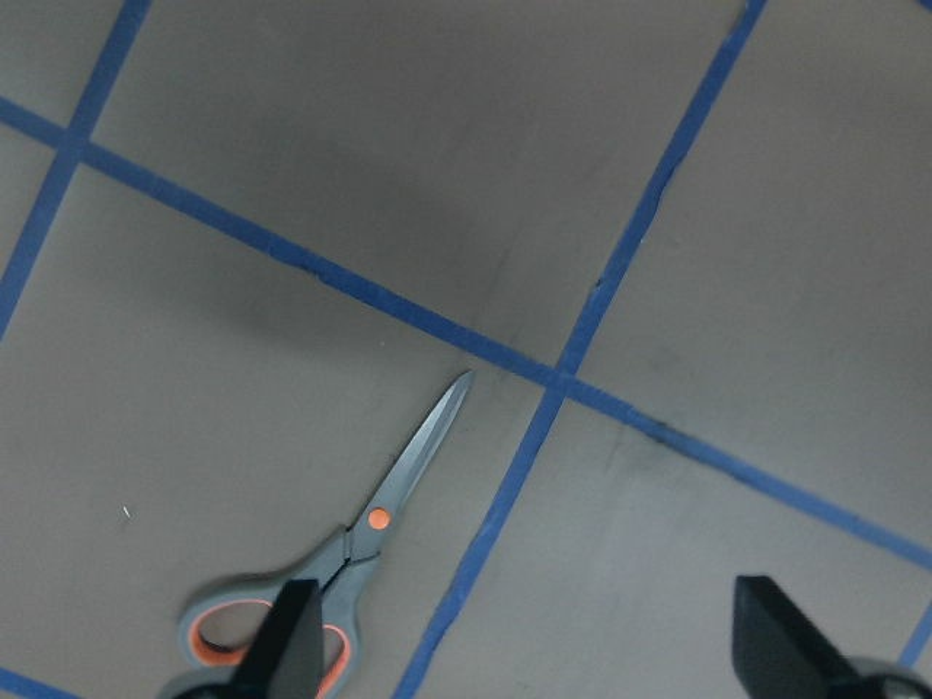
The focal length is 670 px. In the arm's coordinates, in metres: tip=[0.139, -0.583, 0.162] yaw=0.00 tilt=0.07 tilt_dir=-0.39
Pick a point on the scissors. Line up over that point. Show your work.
Scissors: pixel (341, 564)
Spot straight below the gripper: (474, 427)
Offset right in the picture ≈ -0.065 m
Offset up in the picture ≈ -0.063 m
Picture right, in the arm's axes = (cos(yaw), sin(yaw)) = (cos(0.00), sin(0.00)) = (1.000, 0.000)
Picture up, in the arm's axes = (-sin(yaw), cos(yaw)) = (0.000, 1.000)
Move = offset right · picture right + offset up · picture up = -0.065 · (1.000, 0.000) + (-0.063) · (0.000, 1.000) = (-0.065, -0.063) m
New position = tip + move = (0.139, -0.583) + (-0.065, -0.063) = (0.074, -0.646) m
Distance to move = √((-0.065)² + (-0.063)²) = 0.091 m
Lined up before the move (within 0.02 m)? 0.091 ≥ 0.02, so no
